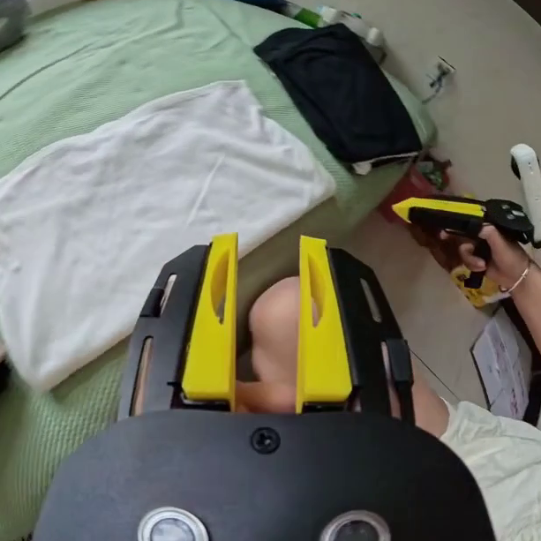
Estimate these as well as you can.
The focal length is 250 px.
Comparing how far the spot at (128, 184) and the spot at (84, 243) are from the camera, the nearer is the spot at (84, 243).
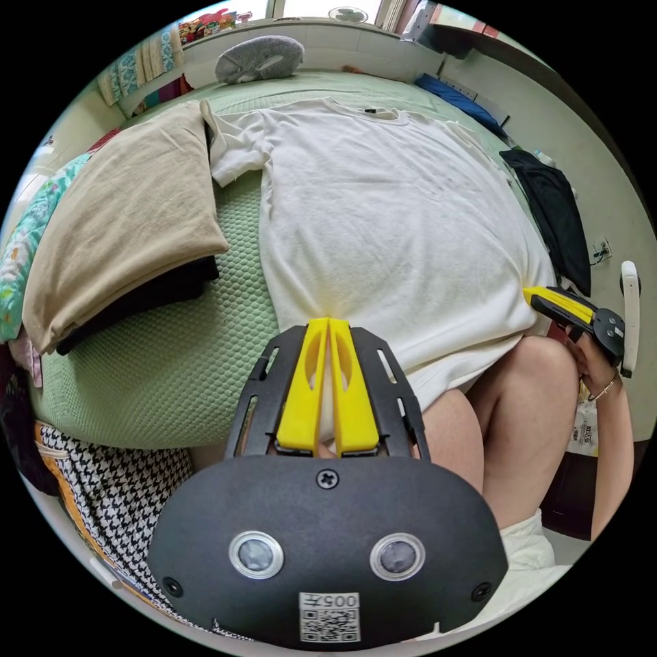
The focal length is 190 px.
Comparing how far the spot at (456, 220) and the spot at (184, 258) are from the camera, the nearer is the spot at (184, 258).
